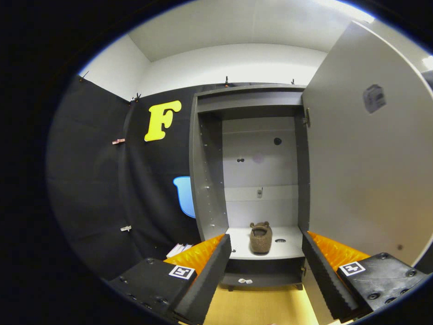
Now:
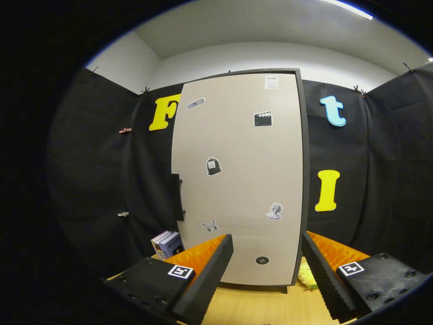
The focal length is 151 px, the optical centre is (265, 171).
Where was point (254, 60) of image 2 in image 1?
[250, 64]
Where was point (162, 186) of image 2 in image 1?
[164, 198]
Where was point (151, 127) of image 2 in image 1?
[147, 138]
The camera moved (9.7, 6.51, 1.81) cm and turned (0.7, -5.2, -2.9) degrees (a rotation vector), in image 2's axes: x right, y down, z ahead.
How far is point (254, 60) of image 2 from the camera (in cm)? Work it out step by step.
Match in image 1: (250, 64)
Lens distortion: too large to triangulate
Depth by eye ≈ 84.9 cm
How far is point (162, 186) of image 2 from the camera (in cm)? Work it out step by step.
Match in image 1: (164, 198)
Lens distortion: too large to triangulate
Depth by eye ≈ 79.2 cm
